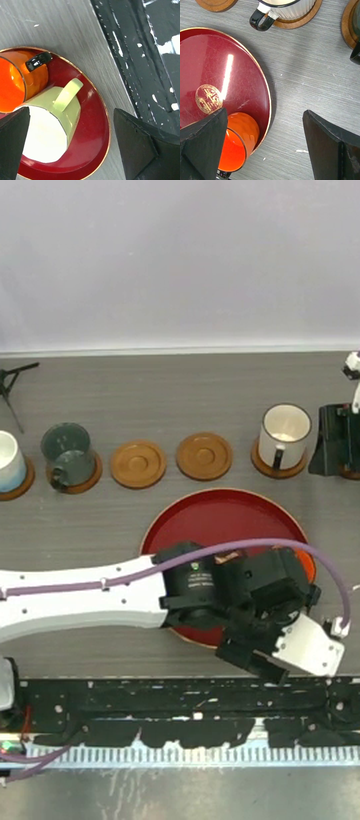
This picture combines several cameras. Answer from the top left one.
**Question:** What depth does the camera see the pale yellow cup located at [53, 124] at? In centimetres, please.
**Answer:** The depth is 18.4 centimetres.

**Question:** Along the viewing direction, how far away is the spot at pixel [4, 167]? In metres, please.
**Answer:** It's 0.091 metres away.

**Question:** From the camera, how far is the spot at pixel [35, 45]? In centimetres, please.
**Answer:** It's about 28.1 centimetres away.

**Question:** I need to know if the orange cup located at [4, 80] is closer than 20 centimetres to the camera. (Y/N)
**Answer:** N

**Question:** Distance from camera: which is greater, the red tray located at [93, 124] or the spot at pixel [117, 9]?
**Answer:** Probably the red tray located at [93, 124].

